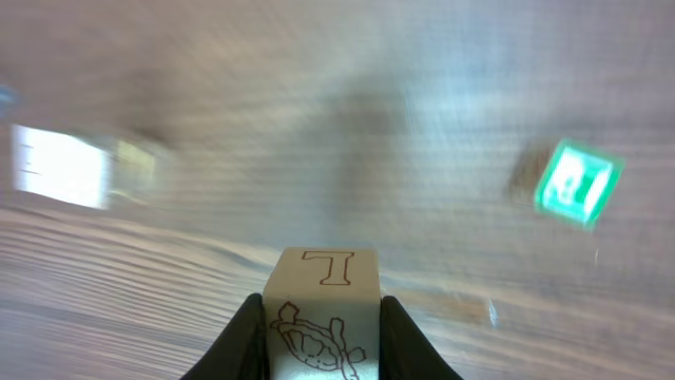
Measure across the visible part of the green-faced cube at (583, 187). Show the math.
True size ≈ 3.0 cm
Opposite edges: (545, 170), (608, 198)
Size in pixels = √((608 − 545)² + (198 − 170)²) = 69 px
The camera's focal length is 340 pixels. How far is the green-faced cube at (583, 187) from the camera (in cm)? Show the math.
Distance from the camera = focal length × true size / size in pixels = 340 × 3.0 / 69 = 14.8 cm
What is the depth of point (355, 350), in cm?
8.1
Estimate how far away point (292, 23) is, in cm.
19.4
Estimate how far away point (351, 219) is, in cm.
20.6
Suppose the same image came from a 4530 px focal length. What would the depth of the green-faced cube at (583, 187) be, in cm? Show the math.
Distance from the camera = focal length × true size / size in pixels = 4530 × 3.0 / 69 = 197.0 cm
